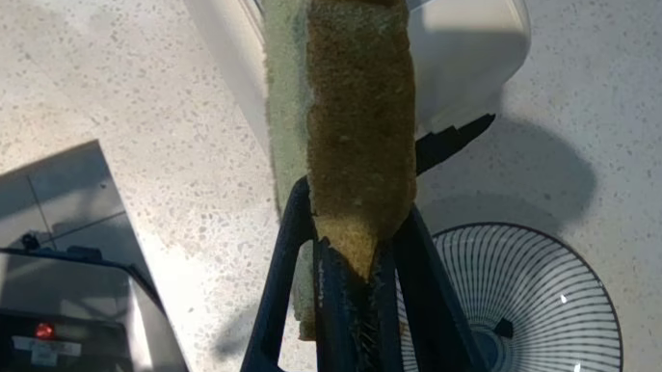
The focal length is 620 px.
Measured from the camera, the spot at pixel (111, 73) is 16.6 in away.
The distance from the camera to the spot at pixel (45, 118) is 16.3 in.
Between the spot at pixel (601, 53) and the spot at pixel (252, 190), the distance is 10.6 in.
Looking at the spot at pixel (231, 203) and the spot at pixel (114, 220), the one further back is the spot at pixel (114, 220).
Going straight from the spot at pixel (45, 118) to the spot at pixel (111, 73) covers 2.1 in.
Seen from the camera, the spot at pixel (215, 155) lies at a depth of 16.8 in.
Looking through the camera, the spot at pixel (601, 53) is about 18.4 in away.
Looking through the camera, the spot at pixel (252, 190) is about 16.9 in away.
